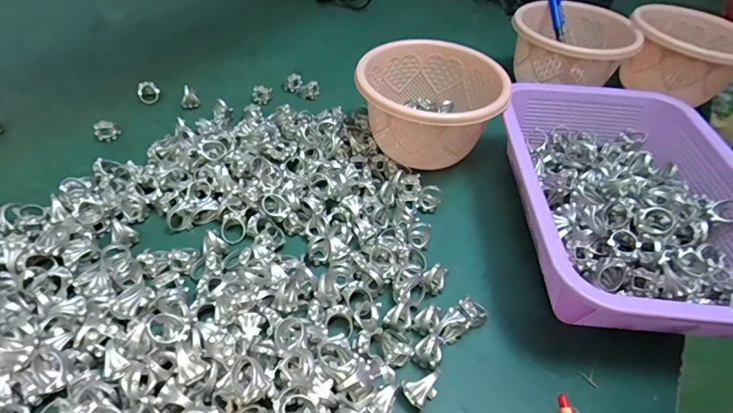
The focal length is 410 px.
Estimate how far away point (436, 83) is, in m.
0.394
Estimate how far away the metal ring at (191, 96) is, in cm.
49.3
